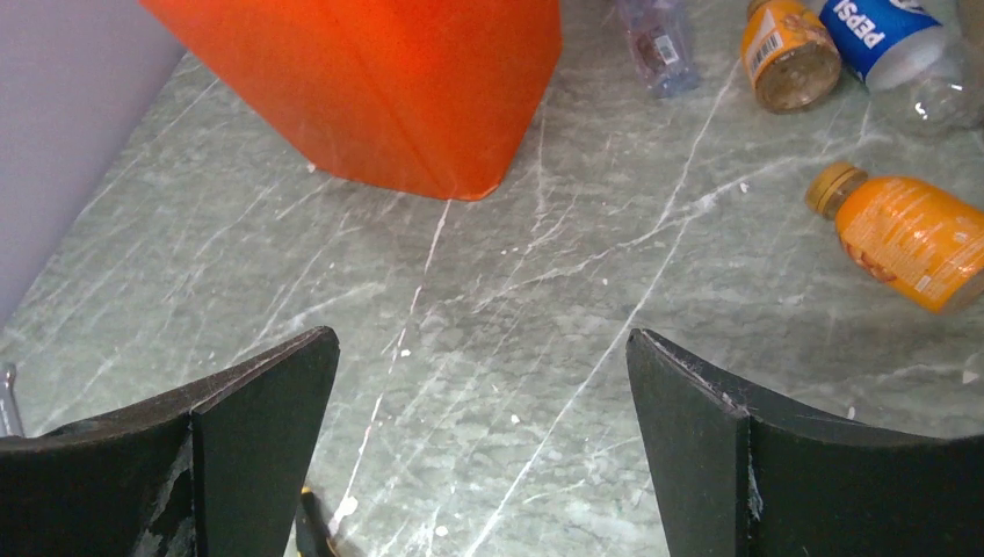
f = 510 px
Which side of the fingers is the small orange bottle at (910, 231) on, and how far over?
10.3 in to the right, approximately.
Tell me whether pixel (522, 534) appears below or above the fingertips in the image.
In the image, pixel (522, 534) is below the fingertips.
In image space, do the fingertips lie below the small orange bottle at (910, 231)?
Yes.
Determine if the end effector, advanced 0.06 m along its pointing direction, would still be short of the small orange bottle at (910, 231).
Yes.
